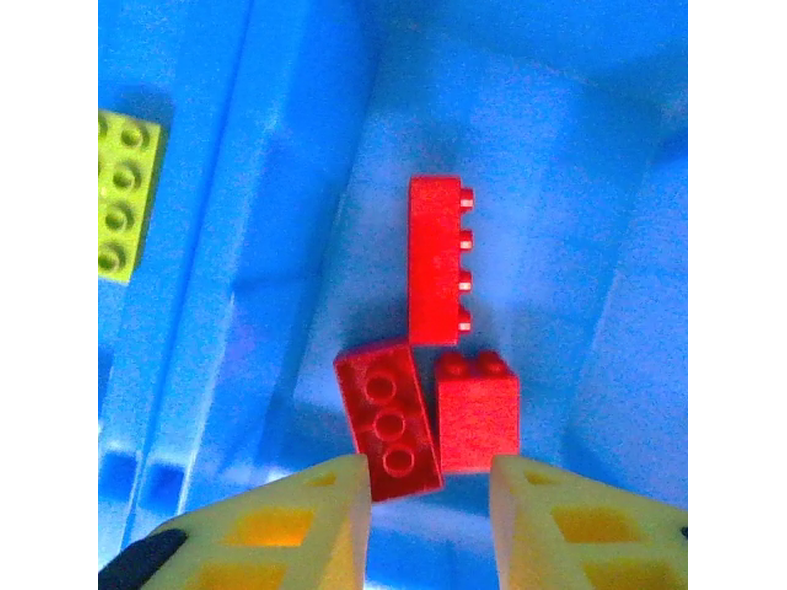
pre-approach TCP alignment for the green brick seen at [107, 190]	0.124 m to the left, then 0.029 m up
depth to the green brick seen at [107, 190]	0.184 m
